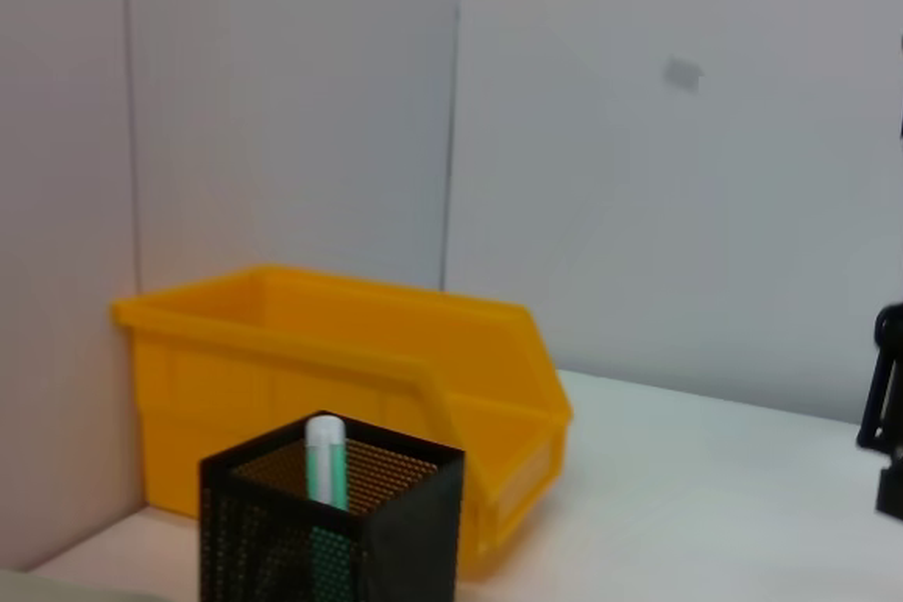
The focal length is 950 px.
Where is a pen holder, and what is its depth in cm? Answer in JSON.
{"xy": [340, 596], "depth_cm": 31.9}
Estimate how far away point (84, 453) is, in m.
0.493
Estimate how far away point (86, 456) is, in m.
0.494
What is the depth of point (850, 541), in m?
0.565
